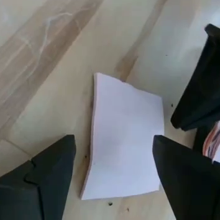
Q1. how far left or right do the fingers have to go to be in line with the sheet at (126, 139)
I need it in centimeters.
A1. The lateral offset of the sheet at (126, 139) from the gripper fingertips is 1.1 cm to the right.

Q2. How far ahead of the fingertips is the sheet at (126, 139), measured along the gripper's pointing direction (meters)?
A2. The fingertips would draw level with the sheet at (126, 139) after a forward move of 0.018 m.

